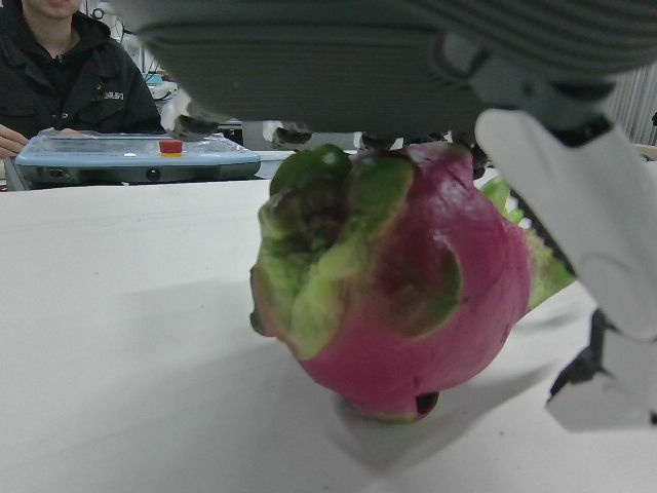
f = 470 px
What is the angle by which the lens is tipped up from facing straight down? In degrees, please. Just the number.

70

